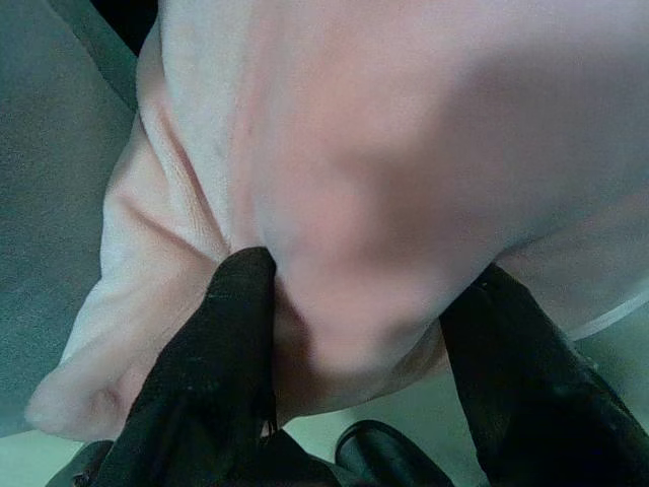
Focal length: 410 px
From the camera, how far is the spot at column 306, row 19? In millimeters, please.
About 67 millimeters from the camera.

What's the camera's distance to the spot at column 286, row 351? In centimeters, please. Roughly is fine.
Maybe 8 centimeters.

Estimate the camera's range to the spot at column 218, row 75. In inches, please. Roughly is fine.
Roughly 4 inches.

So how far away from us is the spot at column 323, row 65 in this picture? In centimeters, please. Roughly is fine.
7 centimeters.

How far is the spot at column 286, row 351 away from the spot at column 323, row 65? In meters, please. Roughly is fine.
Around 0.05 meters, point to point.

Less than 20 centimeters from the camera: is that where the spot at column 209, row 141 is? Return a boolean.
True

